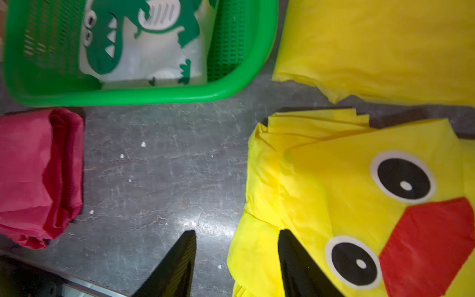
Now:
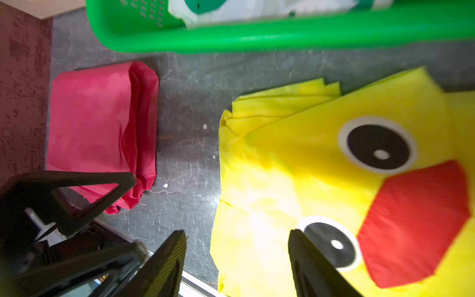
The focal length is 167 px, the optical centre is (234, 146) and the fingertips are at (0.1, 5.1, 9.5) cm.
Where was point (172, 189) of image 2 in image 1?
[97, 214]
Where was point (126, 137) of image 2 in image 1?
[48, 173]
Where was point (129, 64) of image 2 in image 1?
[49, 111]
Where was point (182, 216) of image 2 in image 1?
[107, 238]
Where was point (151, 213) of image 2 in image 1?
[79, 241]
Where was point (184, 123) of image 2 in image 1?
[105, 155]
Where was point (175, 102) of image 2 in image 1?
[98, 138]
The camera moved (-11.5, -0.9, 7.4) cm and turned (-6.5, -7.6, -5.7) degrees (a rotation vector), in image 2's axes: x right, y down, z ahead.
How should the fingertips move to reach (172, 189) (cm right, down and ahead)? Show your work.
Same point in image 1: (97, 214)
Lens distortion: small
With the camera's turn undone = (97, 214) rotated by (6.5, 7.6, 5.7) degrees = (130, 177)
Disparity in x = 130 - 172 = -42 px
Pixels from centre = 130 - 234 = -104 px
Depth = (focal length · move right - pixels from centre · move ahead) / disparity = (167 · (-11.5) - (-104) · 7.4) / (-42) = (-1920.5 - (-769.6)) / (-42) = -1150.9 / (-42) = 27.4 cm
Right of the camera ≈ -10.2 cm
Down from the camera ≈ 6.6 cm
From the fingertips = (right, down, depth) - fingertips = (-10.2, 6.6, 27.4) - (0.1, 5.1, 9.5) = (-10.3, 1.5, 17.9) cm
Between the fingers? no
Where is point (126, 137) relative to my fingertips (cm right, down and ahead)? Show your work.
Same point in image 1: (48, 173)
Lens distortion: small
With the camera's turn undone = (48, 173) rotated by (6.5, 7.6, 5.7) degrees = (92, 137)
Disparity in x = 92 - 126 = -34 px
Pixels from centre = 92 - 234 = -142 px
Depth = (focal length · move right - pixels from centre · move ahead) / disparity = (167 · (-11.5) - (-142) · 7.4) / (-34) = (-1920.5 - (-1050.8)) / (-34) = -869.7 / (-34) = 25.6 cm
Right of the camera ≈ -16.7 cm
Down from the camera ≈ -1.3 cm
From the fingertips = (right, down, depth) - fingertips = (-16.7, -1.3, 25.6) - (0.1, 5.1, 9.5) = (-16.8, -6.4, 16.1) cm
Between the fingers? no
